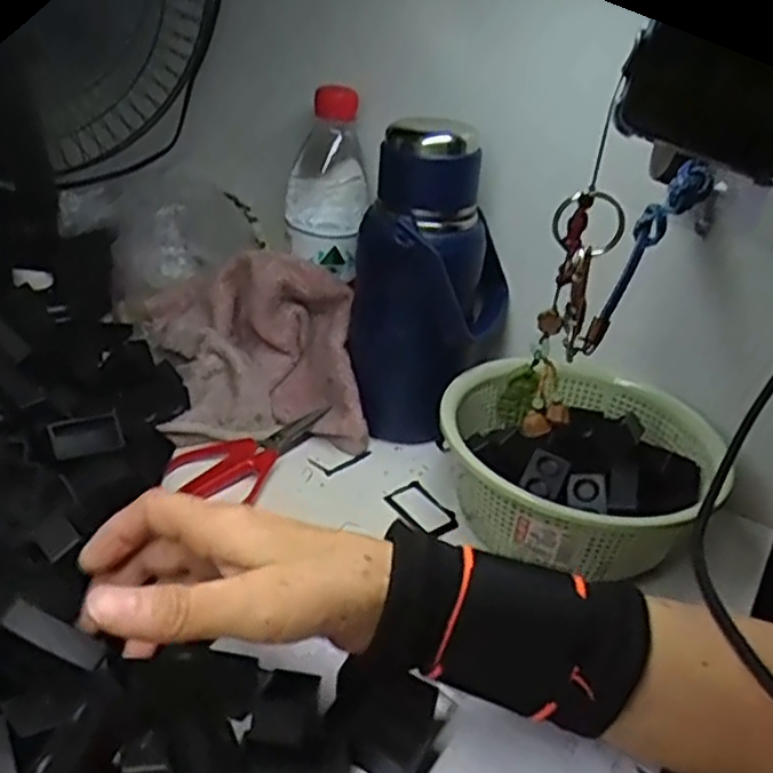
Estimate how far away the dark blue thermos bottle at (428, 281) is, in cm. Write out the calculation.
Opposite edges: (448, 120), (415, 443)
Physical size: about 22.8 cm
Apparent size = sqrt((448 - 415)^2 + (443 - 120)^2) = 325 px
Focal length: about 790 px
Distance from the camera = focal length * physical size / apparent size = 790 * 22.8 / 325 = 55.4 cm
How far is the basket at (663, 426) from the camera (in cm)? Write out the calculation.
Opposite edges: (445, 446), (726, 446)
Physical size: about 18.1 cm
Apparent size = 726 - 445 = 281 px
Distance from the camera = focal length * physical size / apparent size = 790 * 18.1 / 281 = 50.9 cm
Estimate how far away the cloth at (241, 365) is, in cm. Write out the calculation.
Opposite edges: (115, 314), (350, 314)
Physical size: about 17.8 cm
Apparent size = 350 - 115 = 235 px
Distance from the camera = focal length * physical size / apparent size = 790 * 17.8 / 235 = 59.8 cm
